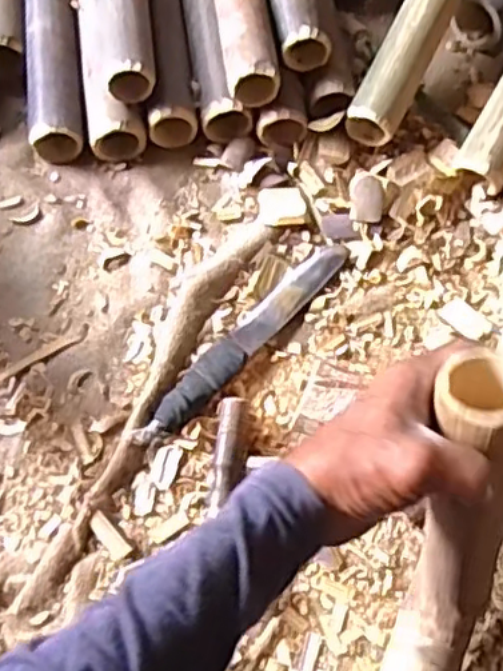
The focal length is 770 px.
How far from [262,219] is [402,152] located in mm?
179

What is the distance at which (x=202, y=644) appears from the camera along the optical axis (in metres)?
0.36

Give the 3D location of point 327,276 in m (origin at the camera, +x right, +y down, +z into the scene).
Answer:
(0.077, -0.059, 0.767)

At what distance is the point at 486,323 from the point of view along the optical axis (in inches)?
29.44

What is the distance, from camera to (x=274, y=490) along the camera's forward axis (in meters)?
0.38

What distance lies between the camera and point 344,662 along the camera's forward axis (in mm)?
626

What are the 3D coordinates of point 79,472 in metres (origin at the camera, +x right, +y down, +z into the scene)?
(-0.149, 0.119, 0.688)

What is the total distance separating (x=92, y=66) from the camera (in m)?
0.83

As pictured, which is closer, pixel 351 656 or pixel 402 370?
pixel 402 370

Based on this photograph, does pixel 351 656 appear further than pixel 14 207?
No

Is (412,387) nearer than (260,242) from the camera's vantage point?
Yes

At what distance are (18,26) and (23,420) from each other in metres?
0.46

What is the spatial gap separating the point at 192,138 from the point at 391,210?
0.744ft

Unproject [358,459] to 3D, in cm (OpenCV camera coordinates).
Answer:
(5.4, 6.2, 38.6)

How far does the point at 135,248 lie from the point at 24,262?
110mm

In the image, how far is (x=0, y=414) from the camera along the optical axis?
0.71 meters

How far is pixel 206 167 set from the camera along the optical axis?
32.91 inches

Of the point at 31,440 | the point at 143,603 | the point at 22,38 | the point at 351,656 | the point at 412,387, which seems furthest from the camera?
the point at 22,38

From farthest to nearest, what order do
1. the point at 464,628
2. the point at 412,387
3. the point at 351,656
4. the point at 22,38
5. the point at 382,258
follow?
the point at 22,38 → the point at 382,258 → the point at 351,656 → the point at 464,628 → the point at 412,387

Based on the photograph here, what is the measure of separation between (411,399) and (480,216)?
1.470 feet

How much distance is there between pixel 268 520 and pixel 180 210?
49.2cm

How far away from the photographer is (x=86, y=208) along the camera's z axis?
2.658ft

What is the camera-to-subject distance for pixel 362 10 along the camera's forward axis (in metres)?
0.93
